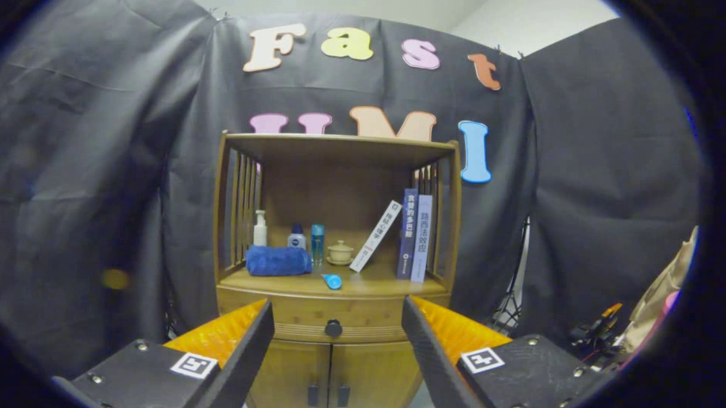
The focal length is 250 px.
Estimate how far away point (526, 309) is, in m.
0.894
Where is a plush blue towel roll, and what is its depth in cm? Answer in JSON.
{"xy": [269, 260], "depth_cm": 60.0}
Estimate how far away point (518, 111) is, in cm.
99.6
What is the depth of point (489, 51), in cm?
104.0
